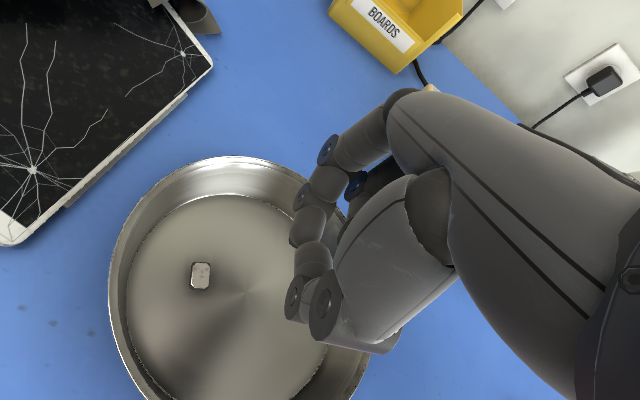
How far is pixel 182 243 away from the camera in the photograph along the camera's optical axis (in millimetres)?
204

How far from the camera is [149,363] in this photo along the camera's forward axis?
0.171 metres

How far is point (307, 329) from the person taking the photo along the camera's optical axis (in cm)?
22.7

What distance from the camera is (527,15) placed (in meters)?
0.581

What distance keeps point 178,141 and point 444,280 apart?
0.207m

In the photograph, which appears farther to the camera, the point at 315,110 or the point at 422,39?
the point at 422,39

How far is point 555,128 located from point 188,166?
29.62 inches

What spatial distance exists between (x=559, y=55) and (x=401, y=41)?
0.364 meters

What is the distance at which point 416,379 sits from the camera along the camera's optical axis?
0.276m

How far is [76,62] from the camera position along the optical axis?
7.88 inches

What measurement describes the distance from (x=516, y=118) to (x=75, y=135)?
703mm

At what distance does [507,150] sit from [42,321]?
198 millimetres

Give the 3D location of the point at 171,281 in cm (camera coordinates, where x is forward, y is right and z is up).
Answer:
(19.2, -7.8, -4.3)

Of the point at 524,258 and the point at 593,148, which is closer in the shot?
the point at 524,258

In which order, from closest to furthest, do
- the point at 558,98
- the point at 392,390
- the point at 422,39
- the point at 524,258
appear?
1. the point at 524,258
2. the point at 392,390
3. the point at 422,39
4. the point at 558,98

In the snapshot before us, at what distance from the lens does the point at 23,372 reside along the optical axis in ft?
0.505

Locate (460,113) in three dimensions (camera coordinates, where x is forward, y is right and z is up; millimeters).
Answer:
(97, 37, 23)

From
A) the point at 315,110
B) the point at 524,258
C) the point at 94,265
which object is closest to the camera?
the point at 524,258

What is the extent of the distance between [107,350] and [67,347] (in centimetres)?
1.6

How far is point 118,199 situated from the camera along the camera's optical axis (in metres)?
0.206

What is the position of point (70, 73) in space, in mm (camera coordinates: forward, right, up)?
(197, -135, 68)

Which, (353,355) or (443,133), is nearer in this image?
(443,133)

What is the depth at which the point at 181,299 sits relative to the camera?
0.191 meters
